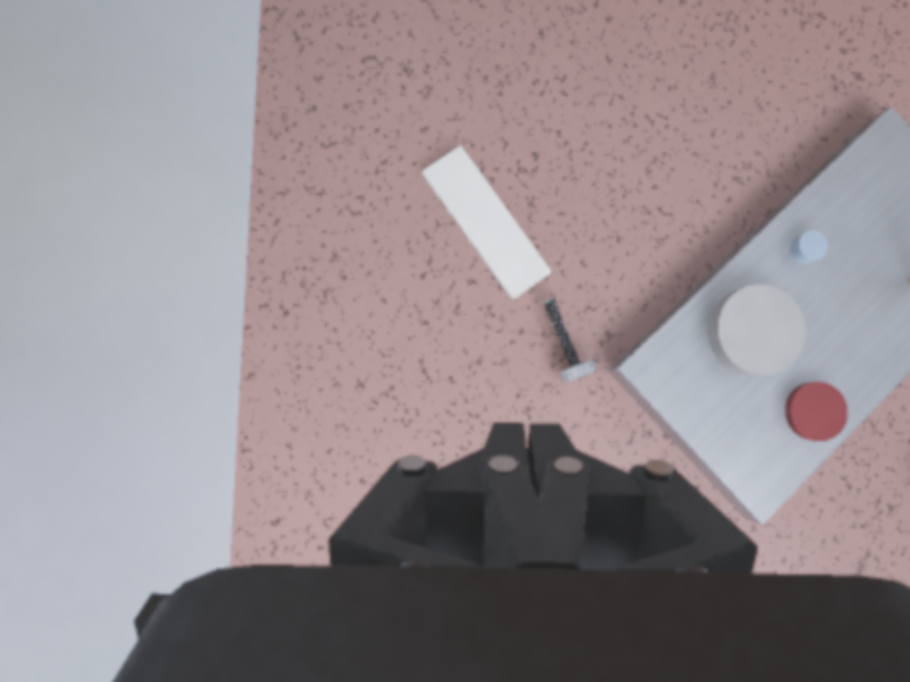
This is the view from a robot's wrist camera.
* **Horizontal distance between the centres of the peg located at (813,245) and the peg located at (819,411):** 8.6 cm
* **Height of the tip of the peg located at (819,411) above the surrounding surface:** 0.6 cm
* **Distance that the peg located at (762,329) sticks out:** 1.3 cm
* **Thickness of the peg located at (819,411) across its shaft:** 3.1 cm
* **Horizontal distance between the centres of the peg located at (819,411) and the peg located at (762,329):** 5.3 cm
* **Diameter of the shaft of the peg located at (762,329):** 4.6 cm
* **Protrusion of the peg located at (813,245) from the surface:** 0.9 cm
